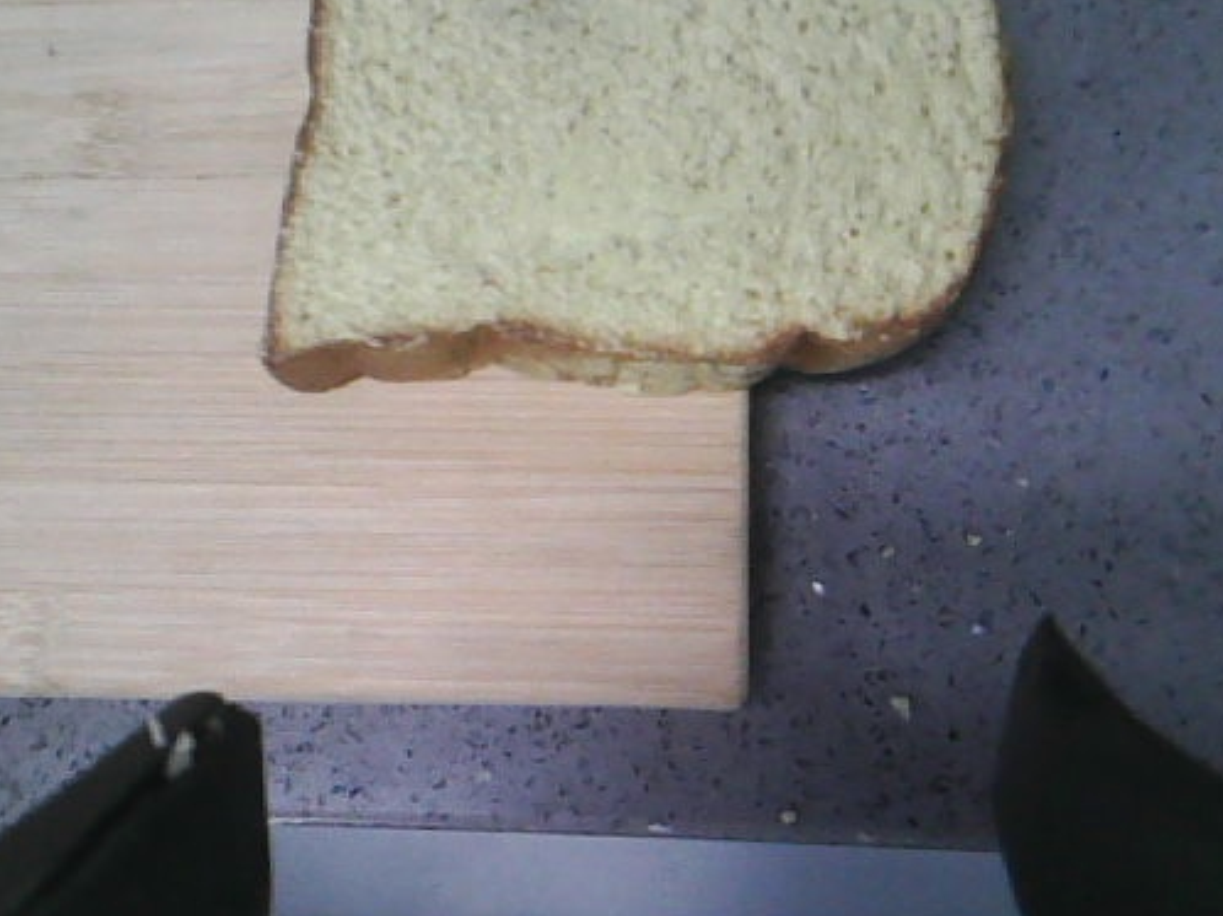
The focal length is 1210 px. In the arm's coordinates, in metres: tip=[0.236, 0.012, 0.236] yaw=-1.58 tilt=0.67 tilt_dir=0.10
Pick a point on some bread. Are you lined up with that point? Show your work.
Bread: at (644, 136)
Going straight down, the gripper lands at: (686, 796)
Gap right in the picture ≈ -0.002 m
Gap up in the picture ≈ 0.126 m
Picture right, in the arm's axes = (cos(yaw), sin(yaw)) = (cos(-1.58), sin(-1.58)) = (-0.009, -1.000)
Picture up, in the arm's axes = (-sin(yaw), cos(yaw)) = (1.000, -0.009)
Move = gap right · picture right + gap up · picture up = -0.002 · (-0.009, -1.000) + 0.126 · (1.000, -0.009) = (0.126, 0.001) m
New position = tip + move = (0.236, 0.012) + (0.126, 0.001) = (0.362, 0.013) m
Length of the move = √(0.126² + 0.001²) = 0.126 m
Lined up (within 0.02 m)? 0.126 ≥ 0.02, so no
